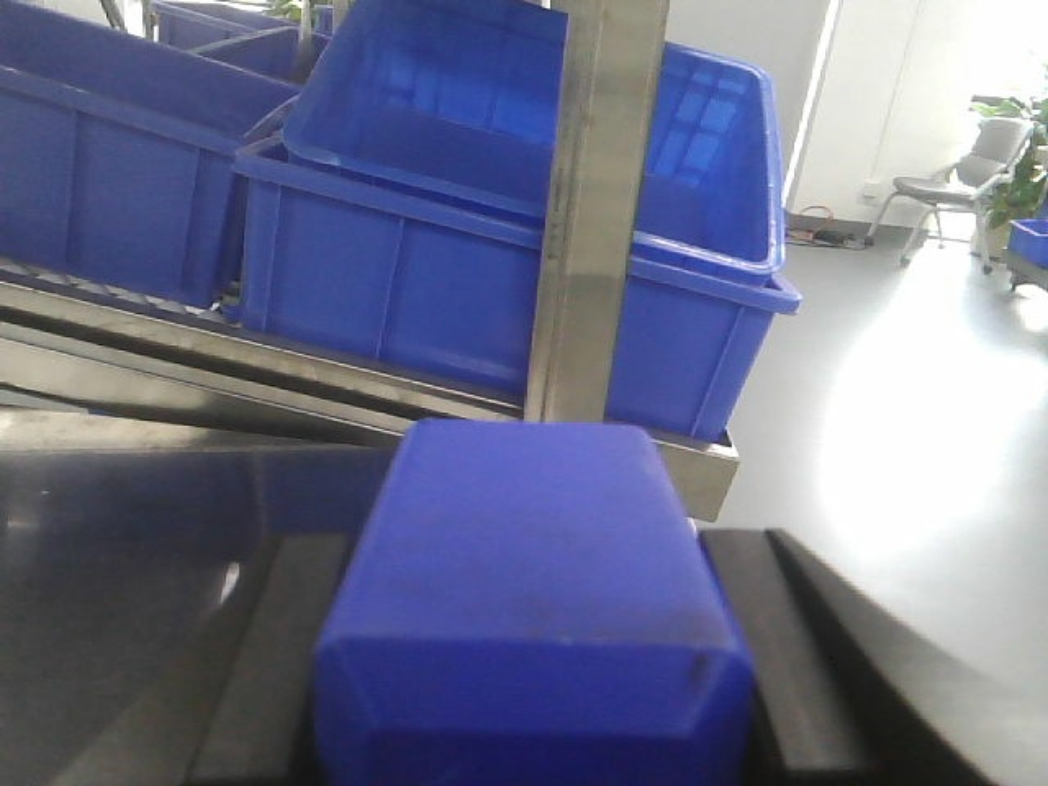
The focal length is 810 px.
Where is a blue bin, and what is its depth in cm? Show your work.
Location: (529, 629)
Edges: (334, 603), (724, 603)
Span in the image = 724 - 334 = 390 px
True span ~ 3.8 cm
Depth = focal length * true span / span in the image = 810 * 3.8 / 390 = 7.9 cm
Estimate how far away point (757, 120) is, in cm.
79.4
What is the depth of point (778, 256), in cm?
64.1
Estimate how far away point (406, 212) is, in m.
0.624
